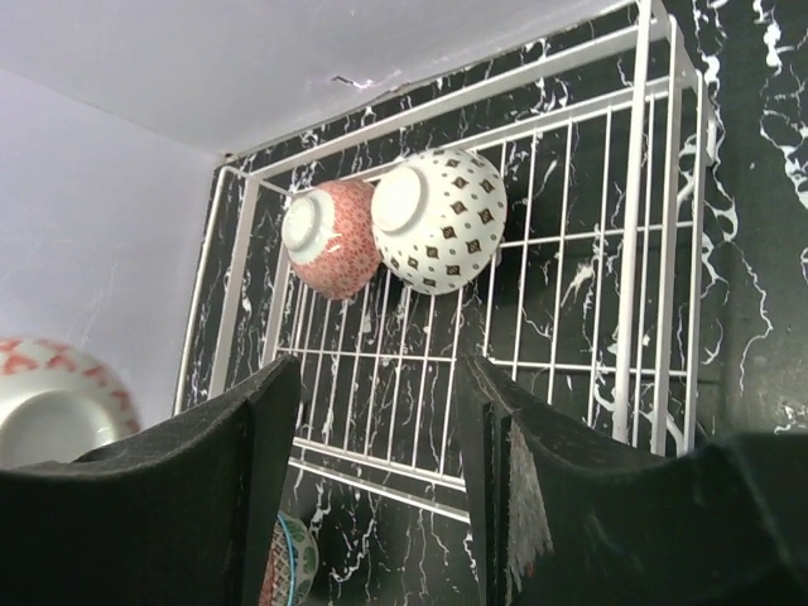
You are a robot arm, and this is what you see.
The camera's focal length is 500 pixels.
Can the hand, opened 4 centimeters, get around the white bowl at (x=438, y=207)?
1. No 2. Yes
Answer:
1.
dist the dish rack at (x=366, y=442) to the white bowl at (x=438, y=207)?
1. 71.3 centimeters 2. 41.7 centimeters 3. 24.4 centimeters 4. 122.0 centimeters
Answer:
3.
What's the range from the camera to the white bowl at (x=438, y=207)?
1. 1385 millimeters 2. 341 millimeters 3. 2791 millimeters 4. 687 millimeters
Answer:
2.
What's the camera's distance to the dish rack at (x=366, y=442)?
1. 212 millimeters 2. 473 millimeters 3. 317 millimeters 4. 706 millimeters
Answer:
2.
